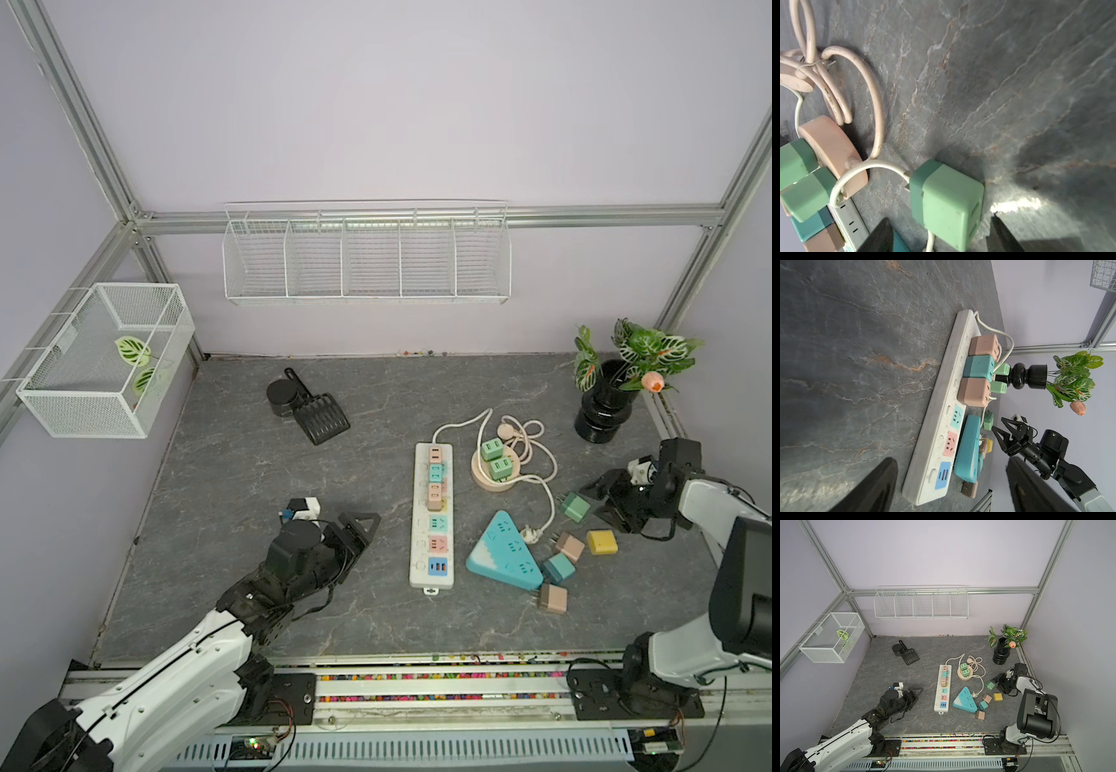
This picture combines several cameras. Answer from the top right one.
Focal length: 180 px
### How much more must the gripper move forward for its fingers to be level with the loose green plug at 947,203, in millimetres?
13 mm

